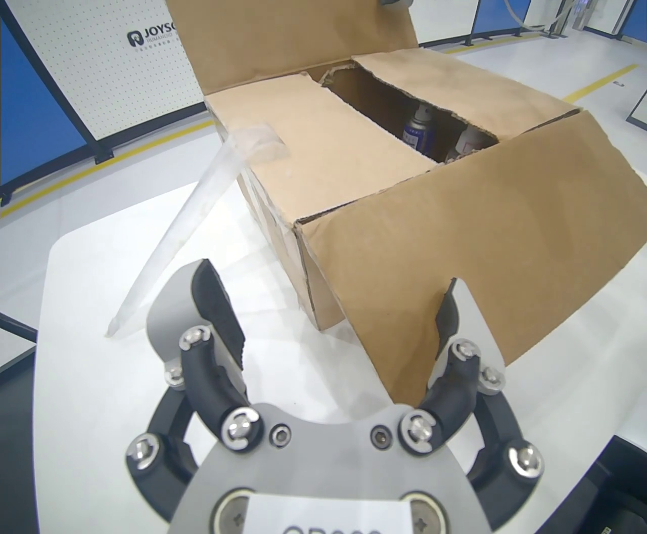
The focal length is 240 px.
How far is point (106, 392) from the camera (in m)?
0.24
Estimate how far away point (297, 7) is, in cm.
25.2
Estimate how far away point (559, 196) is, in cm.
16.4
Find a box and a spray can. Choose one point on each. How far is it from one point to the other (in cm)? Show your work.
Box: at (371, 227), depth ≈ 13.3 cm
Spray can: at (418, 134), depth ≈ 31.4 cm
Gap across the image ≈ 18.2 cm
Depth gap = 31.4 - 13.3 = 18.1 cm
Straight-line distance = sqrt(gap across the image^2 + depth gap^2) = sqrt(18.2^2 + 18.1^2) = 25.7 cm
